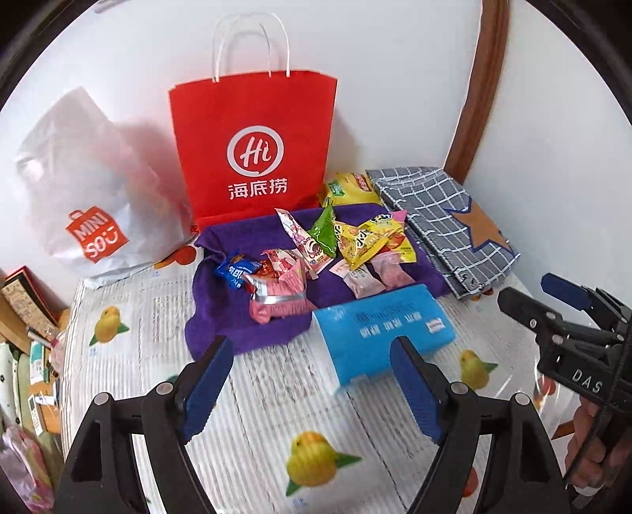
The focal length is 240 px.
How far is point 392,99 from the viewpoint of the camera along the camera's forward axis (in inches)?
15.85

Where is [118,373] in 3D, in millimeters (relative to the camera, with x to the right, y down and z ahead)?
(-259, 132, 228)

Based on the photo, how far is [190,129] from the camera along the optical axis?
25.1 cm

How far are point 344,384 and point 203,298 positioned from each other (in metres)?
0.19

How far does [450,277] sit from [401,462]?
294 mm

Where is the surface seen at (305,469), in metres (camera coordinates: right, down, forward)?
(-0.006, 0.197, 0.189)

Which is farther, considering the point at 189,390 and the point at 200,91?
the point at 200,91

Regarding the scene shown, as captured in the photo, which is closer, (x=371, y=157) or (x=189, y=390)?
(x=189, y=390)

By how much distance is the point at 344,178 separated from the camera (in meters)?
0.48

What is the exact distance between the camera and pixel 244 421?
0.22 meters

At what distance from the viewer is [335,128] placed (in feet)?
1.41

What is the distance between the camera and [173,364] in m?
0.25

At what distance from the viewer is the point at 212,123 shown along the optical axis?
259 millimetres

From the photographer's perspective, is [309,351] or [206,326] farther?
[309,351]

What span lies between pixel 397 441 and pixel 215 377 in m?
0.23

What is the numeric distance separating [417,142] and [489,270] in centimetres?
36.9

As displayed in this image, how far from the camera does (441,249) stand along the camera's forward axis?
1.167 ft
